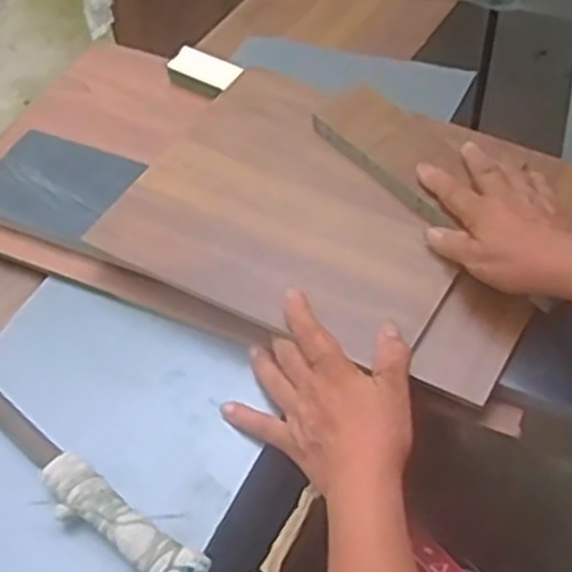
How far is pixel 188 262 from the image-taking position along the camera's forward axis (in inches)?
25.57

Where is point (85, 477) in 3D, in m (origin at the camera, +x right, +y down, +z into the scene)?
(-0.132, 0.127, 0.578)

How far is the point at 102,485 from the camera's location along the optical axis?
1.885 ft

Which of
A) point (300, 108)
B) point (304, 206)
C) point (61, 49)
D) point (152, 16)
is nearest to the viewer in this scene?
point (304, 206)

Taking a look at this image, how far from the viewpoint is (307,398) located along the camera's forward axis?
572 millimetres

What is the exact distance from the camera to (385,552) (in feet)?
1.539

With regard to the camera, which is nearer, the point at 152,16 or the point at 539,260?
the point at 539,260

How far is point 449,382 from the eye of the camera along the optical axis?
1.862 feet

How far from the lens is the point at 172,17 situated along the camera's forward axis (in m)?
1.443

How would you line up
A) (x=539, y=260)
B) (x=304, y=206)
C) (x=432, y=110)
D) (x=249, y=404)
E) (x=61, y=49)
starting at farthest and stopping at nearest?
(x=61, y=49) > (x=432, y=110) > (x=304, y=206) > (x=249, y=404) > (x=539, y=260)

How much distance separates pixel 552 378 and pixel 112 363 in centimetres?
32.7

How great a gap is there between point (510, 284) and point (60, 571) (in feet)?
1.193

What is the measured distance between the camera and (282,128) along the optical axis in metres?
0.739

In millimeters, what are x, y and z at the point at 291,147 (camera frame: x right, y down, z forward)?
(5, -118, 723)

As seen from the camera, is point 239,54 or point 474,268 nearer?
point 474,268

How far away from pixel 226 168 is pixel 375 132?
127 millimetres

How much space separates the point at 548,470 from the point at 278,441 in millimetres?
704

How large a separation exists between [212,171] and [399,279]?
0.629 ft

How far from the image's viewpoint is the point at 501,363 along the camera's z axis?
0.584m

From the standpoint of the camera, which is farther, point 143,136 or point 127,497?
point 143,136

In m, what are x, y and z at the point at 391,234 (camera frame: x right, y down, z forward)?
(0.082, -0.040, 0.652)

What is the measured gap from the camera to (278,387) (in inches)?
23.69

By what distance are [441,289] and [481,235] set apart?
5.9 centimetres
